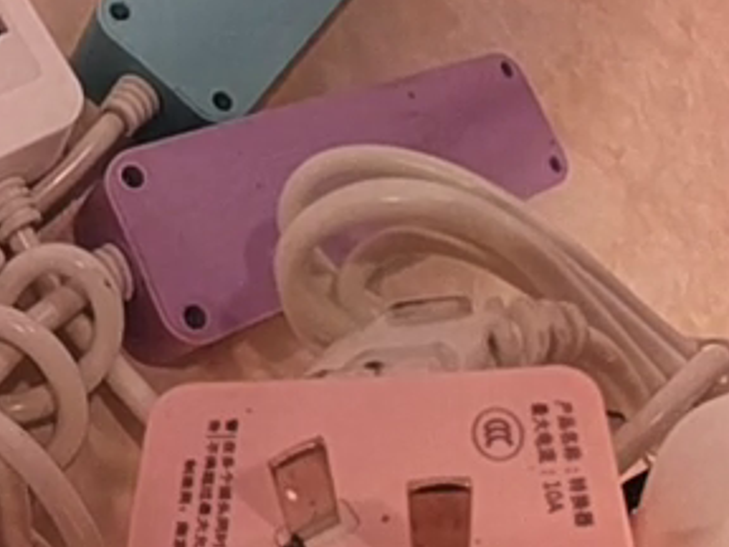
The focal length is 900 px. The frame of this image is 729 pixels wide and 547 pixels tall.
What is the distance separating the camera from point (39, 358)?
18.1 cm

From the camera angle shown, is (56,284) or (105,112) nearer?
(56,284)

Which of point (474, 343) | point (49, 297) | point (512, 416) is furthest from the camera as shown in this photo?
point (49, 297)

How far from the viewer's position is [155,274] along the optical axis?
0.202 meters

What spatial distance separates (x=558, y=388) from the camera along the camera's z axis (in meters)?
0.114

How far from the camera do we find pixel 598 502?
10.2cm

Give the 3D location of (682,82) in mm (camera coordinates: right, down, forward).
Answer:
(159, -94, 420)

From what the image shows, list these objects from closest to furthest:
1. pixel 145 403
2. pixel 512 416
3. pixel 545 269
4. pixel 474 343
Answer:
pixel 512 416
pixel 474 343
pixel 545 269
pixel 145 403

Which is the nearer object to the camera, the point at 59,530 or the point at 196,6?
the point at 59,530

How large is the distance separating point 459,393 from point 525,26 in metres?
0.280

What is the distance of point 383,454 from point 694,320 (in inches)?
11.45

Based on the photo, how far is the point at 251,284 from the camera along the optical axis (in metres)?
0.216

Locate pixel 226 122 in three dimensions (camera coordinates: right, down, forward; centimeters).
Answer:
(-3.6, -3.9, 22.7)

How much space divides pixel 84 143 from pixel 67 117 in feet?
0.045

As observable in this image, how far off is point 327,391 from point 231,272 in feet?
0.337

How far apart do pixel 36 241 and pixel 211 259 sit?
42 mm

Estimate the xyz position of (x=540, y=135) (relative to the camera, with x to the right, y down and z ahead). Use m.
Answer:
(0.061, -0.047, 0.302)

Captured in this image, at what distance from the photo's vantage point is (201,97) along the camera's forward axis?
0.225 m

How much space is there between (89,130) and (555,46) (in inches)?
8.86

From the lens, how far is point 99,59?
22.2 centimetres

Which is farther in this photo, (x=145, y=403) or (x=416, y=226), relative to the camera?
(x=145, y=403)

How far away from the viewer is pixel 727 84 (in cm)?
44.9

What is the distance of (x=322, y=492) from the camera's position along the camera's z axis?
103 mm
